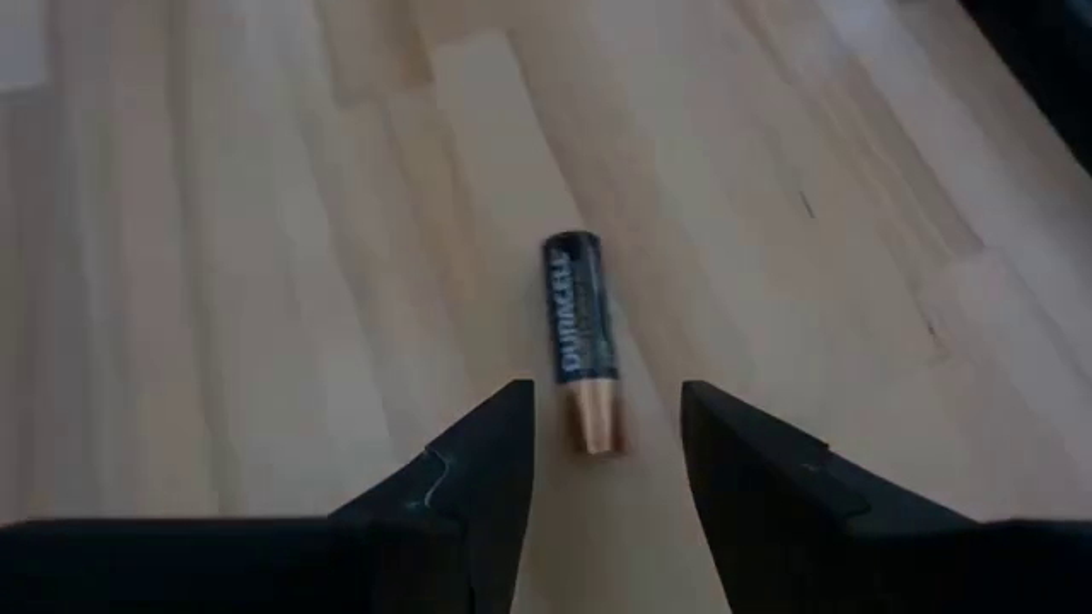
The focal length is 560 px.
Checking: how far is the black-and-copper Duracell battery @ (586, 360) from my camera right now?
Answer: 0.11 m
I'm curious how long the black-and-copper Duracell battery @ (586, 360) is.
Answer: 0.05 m
